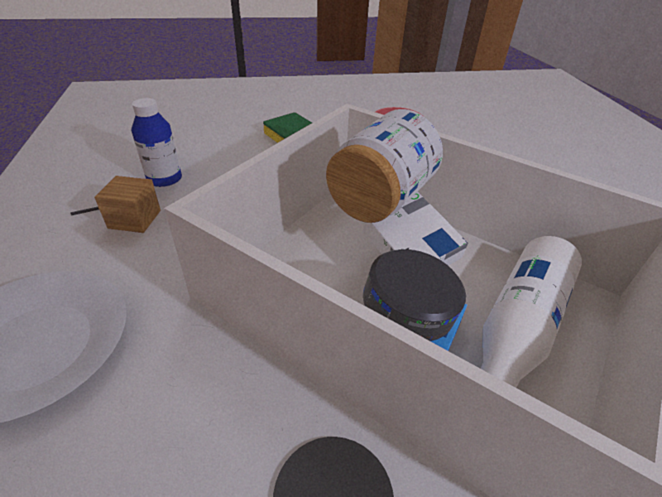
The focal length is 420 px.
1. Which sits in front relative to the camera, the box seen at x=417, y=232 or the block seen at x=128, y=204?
Pretty sure it's the box.
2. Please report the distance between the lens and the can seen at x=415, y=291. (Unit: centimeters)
Maybe 34.4 cm.
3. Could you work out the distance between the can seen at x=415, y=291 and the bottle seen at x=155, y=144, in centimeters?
I get 42.2 cm.
